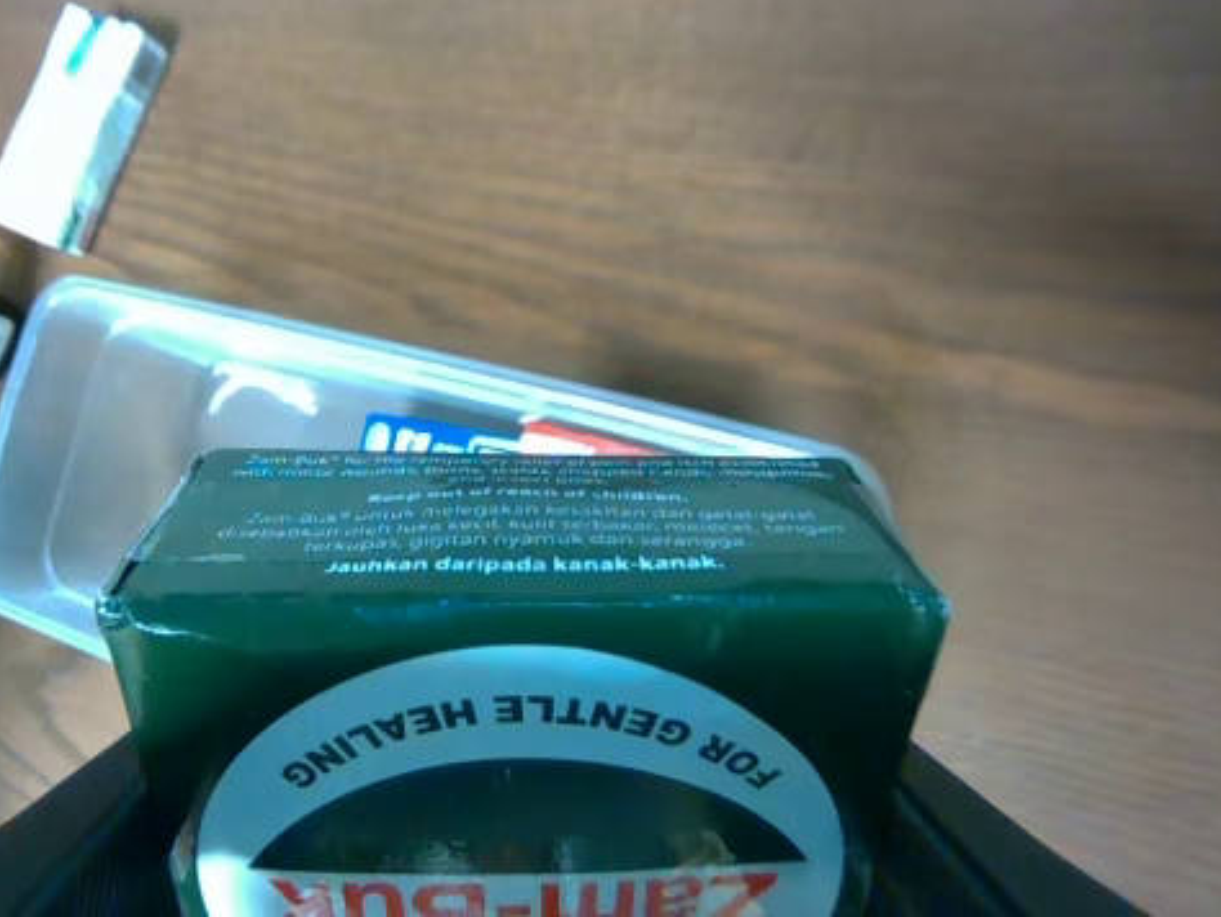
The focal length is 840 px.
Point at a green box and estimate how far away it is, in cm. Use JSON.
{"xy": [521, 683], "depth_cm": 6.1}
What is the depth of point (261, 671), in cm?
6.1
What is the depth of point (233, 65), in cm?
44.0
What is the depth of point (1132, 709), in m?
0.29
